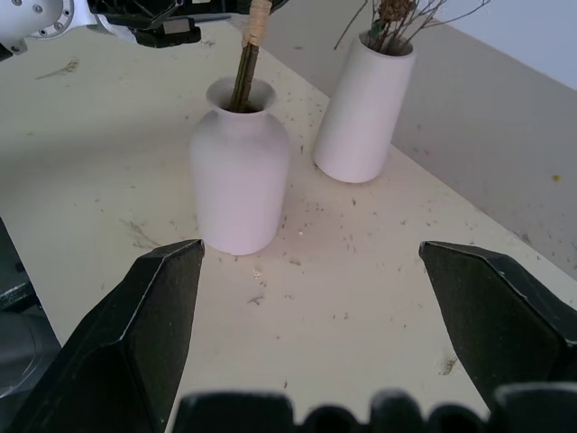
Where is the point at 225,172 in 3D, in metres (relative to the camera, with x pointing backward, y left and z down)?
(-0.251, 0.041, -0.030)

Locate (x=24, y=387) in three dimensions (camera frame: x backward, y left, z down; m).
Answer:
(-0.456, 0.335, 0.223)

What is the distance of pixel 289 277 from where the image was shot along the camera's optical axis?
32.3cm

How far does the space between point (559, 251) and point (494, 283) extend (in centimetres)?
41.4

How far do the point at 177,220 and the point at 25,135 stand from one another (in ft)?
0.672

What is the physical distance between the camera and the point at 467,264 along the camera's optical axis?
81 mm

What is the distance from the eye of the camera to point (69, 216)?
328 millimetres

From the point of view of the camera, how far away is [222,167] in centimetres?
25.0

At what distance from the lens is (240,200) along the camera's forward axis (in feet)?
0.883

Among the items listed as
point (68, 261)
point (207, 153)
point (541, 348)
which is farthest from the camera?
point (68, 261)

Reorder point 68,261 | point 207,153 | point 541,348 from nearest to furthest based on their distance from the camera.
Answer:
point 541,348 → point 207,153 → point 68,261

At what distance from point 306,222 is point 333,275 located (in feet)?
0.207

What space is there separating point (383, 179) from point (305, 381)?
0.250m

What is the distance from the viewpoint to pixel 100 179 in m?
0.361

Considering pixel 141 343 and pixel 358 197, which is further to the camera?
pixel 358 197

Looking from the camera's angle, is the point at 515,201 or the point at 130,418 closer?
the point at 130,418

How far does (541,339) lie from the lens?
6.2 centimetres

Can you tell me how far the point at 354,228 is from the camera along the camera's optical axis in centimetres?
36.8

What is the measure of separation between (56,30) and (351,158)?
0.270 metres

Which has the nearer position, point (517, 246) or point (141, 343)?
point (141, 343)

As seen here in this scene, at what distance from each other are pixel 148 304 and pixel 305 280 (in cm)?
26.5

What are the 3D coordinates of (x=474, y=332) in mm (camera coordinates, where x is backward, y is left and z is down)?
(-79, -43, 26)

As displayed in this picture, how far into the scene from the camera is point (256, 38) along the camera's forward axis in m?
0.212
